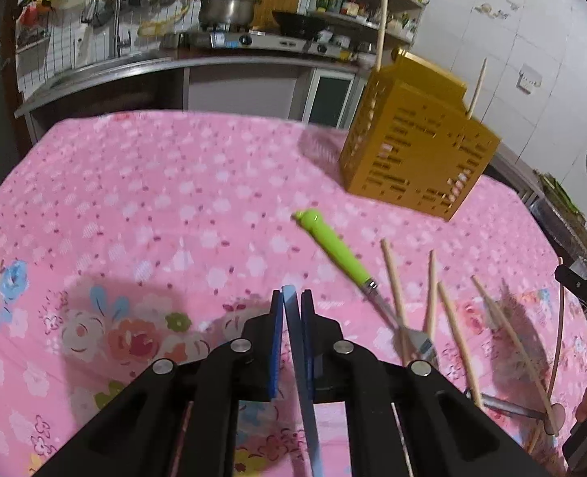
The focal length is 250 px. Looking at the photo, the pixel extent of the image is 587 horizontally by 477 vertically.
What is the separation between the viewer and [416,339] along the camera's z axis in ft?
0.497

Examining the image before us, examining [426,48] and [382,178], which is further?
[426,48]

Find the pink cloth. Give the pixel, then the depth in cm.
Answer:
[169, 189], 20.6 cm

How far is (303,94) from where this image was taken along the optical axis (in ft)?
3.529

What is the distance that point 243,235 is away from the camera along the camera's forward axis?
0.191 metres

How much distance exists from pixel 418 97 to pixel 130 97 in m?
0.912

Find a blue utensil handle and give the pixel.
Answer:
(298, 344)

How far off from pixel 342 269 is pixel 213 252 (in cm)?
9.8

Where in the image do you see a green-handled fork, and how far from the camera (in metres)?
(336, 250), 0.193 metres

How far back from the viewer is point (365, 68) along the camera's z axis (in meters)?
1.152

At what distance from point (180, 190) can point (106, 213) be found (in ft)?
0.238

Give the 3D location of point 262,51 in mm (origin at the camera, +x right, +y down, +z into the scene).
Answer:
(-127, -788, 839)

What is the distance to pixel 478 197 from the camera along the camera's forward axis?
36.5 centimetres

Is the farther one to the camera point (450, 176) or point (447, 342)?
point (450, 176)

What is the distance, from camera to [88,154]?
0.218 metres

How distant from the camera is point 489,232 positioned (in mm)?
292

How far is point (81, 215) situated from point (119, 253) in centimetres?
6.8

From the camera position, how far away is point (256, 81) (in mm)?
916

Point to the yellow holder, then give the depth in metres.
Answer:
(418,156), 0.223 metres

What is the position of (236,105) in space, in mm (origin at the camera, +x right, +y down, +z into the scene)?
(-243, -570, 955)

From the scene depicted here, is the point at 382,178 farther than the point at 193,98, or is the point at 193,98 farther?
the point at 193,98
